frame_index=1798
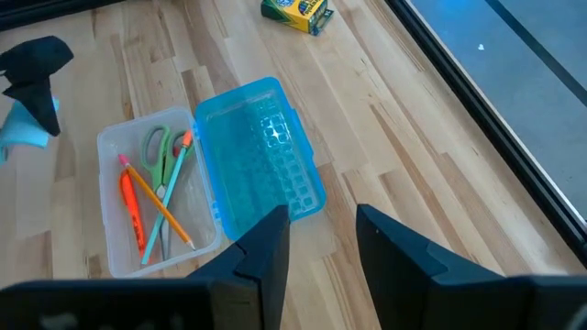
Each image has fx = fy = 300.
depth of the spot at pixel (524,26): 76.1 inches
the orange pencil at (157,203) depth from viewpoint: 15.6 inches
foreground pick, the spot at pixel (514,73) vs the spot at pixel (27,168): the spot at pixel (27,168)
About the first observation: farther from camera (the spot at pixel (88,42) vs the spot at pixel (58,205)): the spot at pixel (88,42)
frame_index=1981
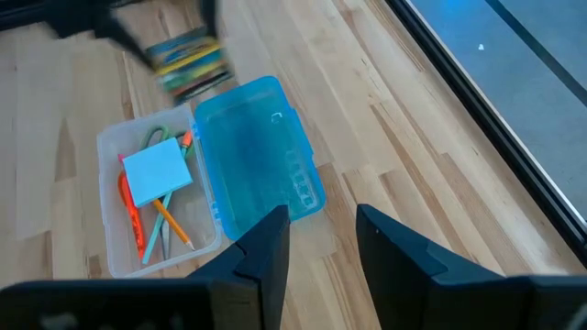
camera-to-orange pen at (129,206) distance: 16.0 inches
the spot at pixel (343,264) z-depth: 14.9 inches
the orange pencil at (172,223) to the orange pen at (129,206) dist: 2.9 inches
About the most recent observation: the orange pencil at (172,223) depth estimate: 15.3 inches
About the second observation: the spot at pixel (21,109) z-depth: 19.1 inches
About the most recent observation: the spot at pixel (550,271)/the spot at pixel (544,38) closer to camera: the spot at pixel (550,271)
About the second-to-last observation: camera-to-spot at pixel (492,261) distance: 14.9 inches
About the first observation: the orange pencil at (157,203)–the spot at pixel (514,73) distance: 82.5 inches
